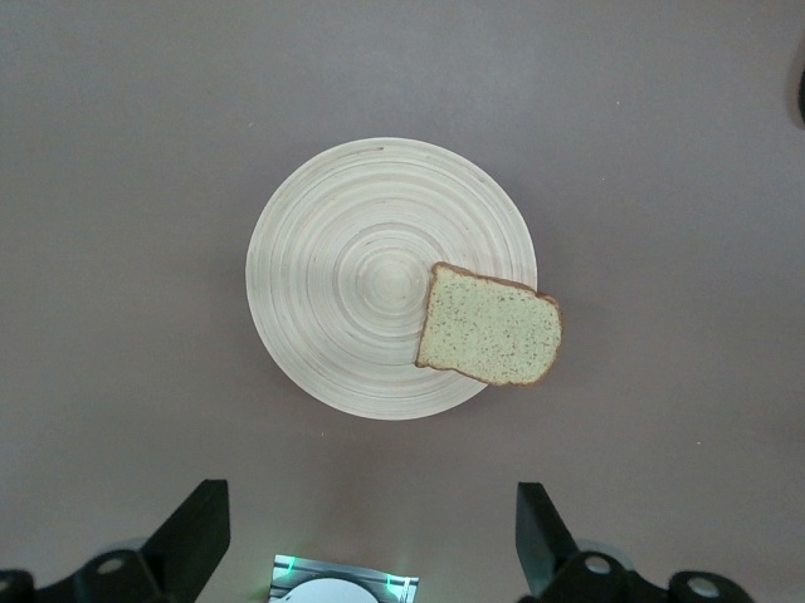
Q: How far away along the pointing direction is the plate located at (350, 235) from the gripper fingertips?
(A) 364mm (B) 741mm (C) 1508mm
A: A
Q: To have my jaws aim straight at the plate located at (350, 235), which way in my camera view: up or down?
(A) down (B) up
A: B
Q: How much space is there between your fingertips and the bread located at (493, 329)?
(A) 927mm (B) 358mm (C) 1492mm (D) 576mm
A: B
Q: can u tell if the plate located at (350, 235) is left or right of gripper
(A) left (B) right
A: A
